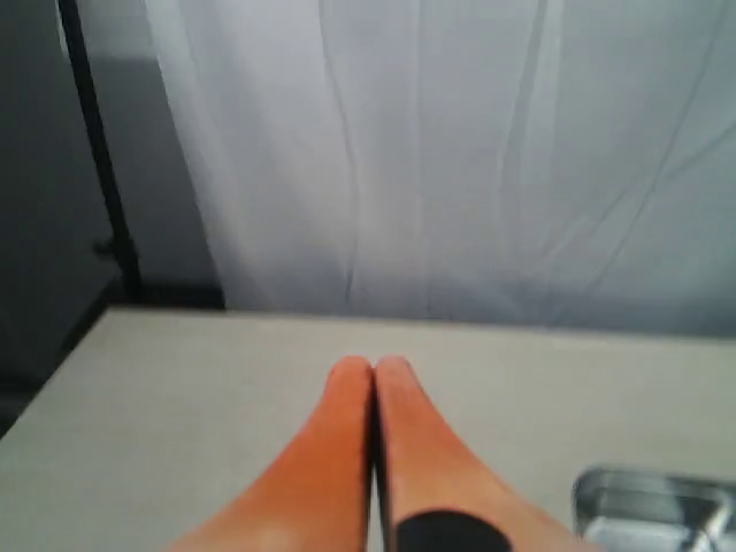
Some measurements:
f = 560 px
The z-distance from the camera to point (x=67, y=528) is 19.8 inches.
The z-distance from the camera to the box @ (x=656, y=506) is 18.6 inches.
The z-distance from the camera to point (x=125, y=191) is 30.5 inches.
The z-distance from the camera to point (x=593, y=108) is 24.1 inches.
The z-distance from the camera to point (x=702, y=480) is 17.7 inches.
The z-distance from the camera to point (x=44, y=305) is 38.0 inches.
